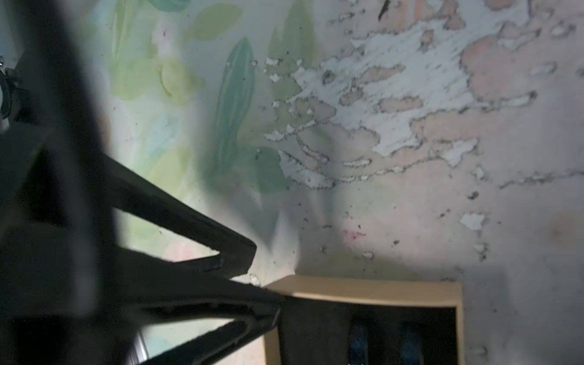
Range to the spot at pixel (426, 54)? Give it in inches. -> 4.4 in.
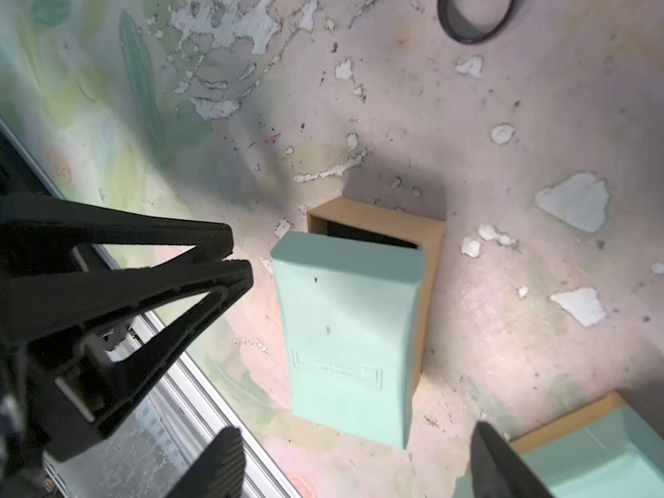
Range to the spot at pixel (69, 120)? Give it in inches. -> 9.9 in.
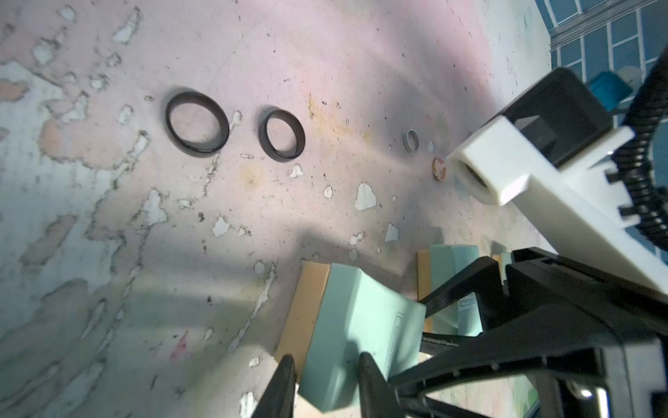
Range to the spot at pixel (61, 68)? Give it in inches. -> 3.0 in.
